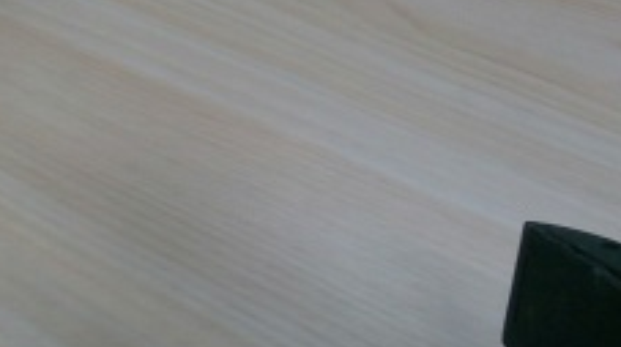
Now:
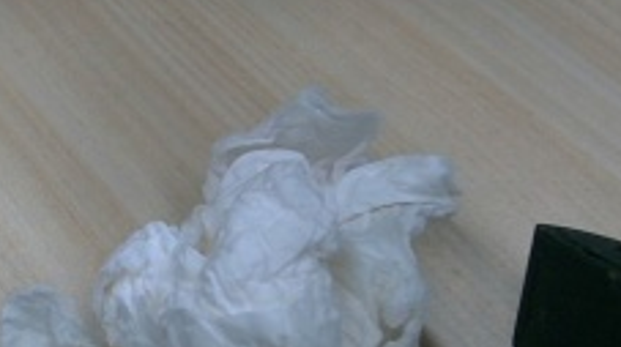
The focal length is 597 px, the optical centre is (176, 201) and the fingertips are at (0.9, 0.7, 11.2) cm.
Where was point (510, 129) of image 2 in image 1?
[0, 34]
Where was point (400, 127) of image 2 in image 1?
out of view
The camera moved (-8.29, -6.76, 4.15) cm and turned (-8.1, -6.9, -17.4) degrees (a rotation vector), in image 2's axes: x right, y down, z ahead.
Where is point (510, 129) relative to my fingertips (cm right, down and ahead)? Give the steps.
In image 1: (0, 34)
Lens distortion: small
Without the rotation = (0, 34) rotated by (8.1, 6.9, 17.4) degrees = (139, -92)
Disparity in x = 139 - 510 = -371 px
Pixels from centre = 139 - 176 = -37 px
Depth = (focal length * move right - pixels from centre * move ahead) / disparity = (597 * (-8.29) - (-37) * 4.15) / (-371) = (-4949.13 - (-153.55)) / (-371) = -4795.58 / (-371) = 12.9 cm
Right of the camera = (x - centre x) * depth / focal length = (510 - 176) * 12.9 / 597 = 7.2 cm
Down from the camera = (y - centre y) * depth / focal length = (129 - 201) * 12.9 / 597 = -1.6 cm
From the fingertips = (right, down, depth) - fingertips = (7.2, -1.6, 12.9) - (0.9, 0.7, 11.2) = (6.3, -2.3, 1.7) cm
If I closed now, would that point be between the fingertips? no
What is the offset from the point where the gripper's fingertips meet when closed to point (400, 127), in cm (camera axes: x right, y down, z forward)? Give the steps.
In image 1: out of view, so can't triangulate
Depth by eye ≈ 12.9 cm
Right of the camera = (x - centre x) * depth / focal length = (400 - 176) * 12.9 / 597 = 4.8 cm
Down from the camera = (y - centre y) * depth / focal length = (127 - 201) * 12.9 / 597 = -1.6 cm
From the fingertips = (right, down, depth) - fingertips = (4.8, -1.6, 12.9) - (0.9, 0.7, 11.2) = (3.9, -2.3, 1.7) cm
If I closed now, would that point be between the fingertips? no
